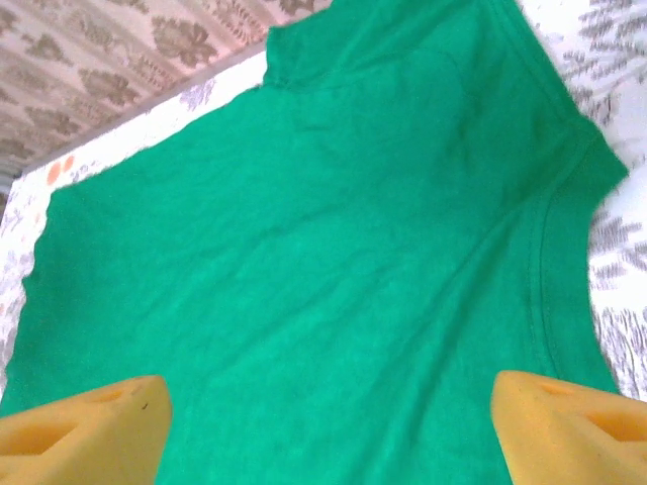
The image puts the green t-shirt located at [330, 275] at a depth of 263 millimetres.
